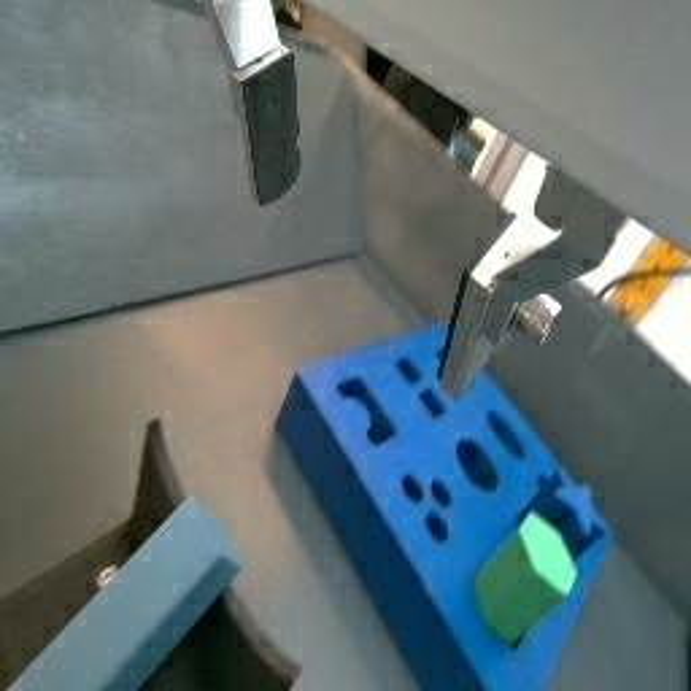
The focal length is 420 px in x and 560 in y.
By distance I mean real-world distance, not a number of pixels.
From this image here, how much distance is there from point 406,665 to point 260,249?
13.19 inches

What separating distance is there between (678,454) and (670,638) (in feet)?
0.454

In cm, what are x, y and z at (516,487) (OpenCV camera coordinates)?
(15.8, 9.4, 37.0)

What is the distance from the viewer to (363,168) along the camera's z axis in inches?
24.20

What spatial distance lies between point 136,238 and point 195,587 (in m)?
0.270

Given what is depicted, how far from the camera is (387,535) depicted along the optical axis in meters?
0.285

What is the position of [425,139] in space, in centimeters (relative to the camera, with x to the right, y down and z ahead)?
(11.8, -21.0, 56.9)

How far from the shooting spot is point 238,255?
0.449 m

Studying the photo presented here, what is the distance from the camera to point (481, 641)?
26.2cm

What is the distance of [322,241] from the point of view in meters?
0.551

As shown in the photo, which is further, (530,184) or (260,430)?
(530,184)

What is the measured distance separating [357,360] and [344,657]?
0.176 metres

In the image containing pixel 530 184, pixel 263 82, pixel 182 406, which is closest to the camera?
pixel 263 82

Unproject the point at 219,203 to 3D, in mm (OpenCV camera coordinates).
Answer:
(-121, -110, 434)

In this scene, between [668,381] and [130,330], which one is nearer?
[130,330]

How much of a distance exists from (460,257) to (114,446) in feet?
1.421

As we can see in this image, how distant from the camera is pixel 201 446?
1.034 ft

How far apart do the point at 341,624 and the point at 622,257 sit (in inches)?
19.90

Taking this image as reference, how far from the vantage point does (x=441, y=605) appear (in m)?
0.264

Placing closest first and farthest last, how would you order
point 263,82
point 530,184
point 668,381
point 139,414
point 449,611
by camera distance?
1. point 263,82
2. point 449,611
3. point 139,414
4. point 668,381
5. point 530,184

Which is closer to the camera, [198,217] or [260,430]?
[260,430]

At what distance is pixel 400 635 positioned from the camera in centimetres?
28.7

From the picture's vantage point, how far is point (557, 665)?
1.120 ft
